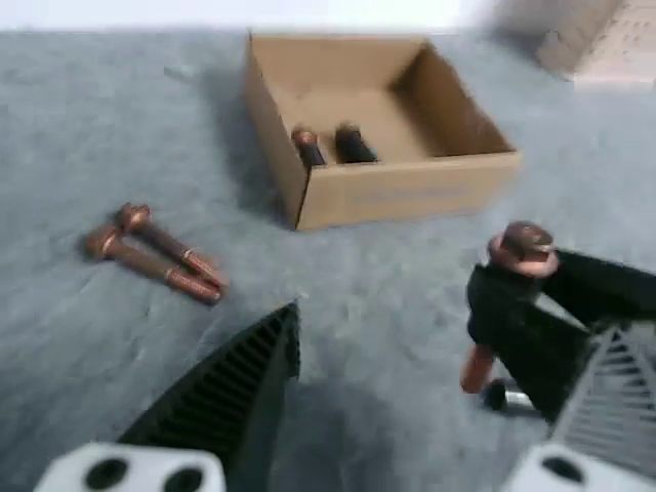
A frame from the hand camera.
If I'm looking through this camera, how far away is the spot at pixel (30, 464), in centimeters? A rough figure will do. approximately 19 centimeters
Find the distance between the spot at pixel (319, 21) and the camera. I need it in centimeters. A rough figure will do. approximately 48 centimeters
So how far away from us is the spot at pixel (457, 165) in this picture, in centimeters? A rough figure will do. approximately 29 centimeters
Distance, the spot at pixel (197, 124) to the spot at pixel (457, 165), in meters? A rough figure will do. approximately 0.19 meters
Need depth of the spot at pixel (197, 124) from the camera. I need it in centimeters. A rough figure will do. approximately 34 centimeters
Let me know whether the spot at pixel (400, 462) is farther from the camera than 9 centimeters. yes
